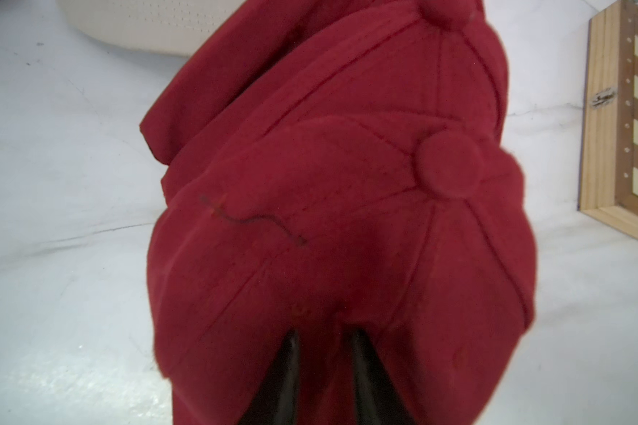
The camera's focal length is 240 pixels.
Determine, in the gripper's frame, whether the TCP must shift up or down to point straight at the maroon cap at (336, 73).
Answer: You'd move up.
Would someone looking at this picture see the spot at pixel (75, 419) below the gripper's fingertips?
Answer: Yes.
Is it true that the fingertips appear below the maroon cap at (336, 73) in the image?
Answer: Yes.
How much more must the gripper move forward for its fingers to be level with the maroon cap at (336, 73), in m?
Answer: Roughly 0.033 m ahead of the tips.
